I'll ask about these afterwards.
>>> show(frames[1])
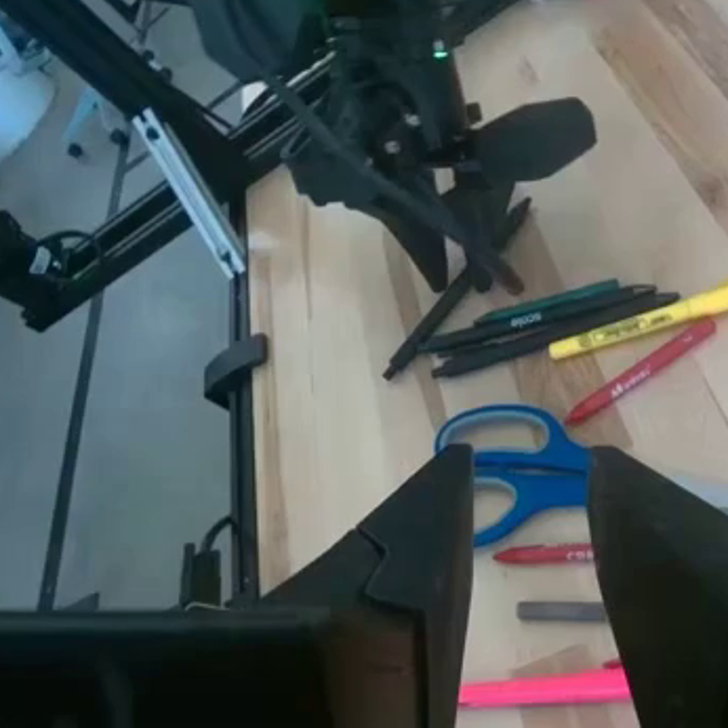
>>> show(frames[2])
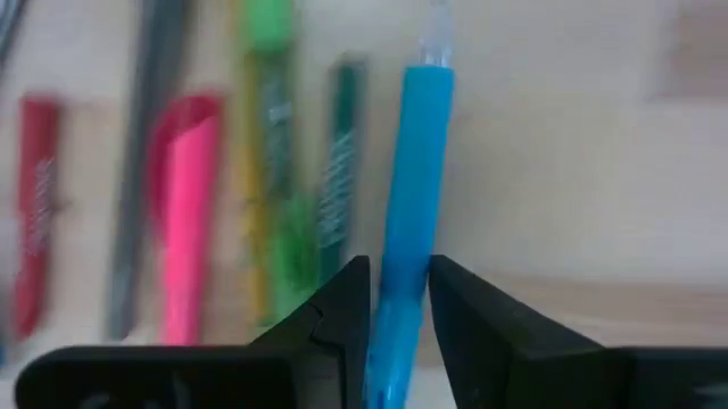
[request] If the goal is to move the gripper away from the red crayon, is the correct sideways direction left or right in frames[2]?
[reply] right
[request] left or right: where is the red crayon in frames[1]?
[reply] right
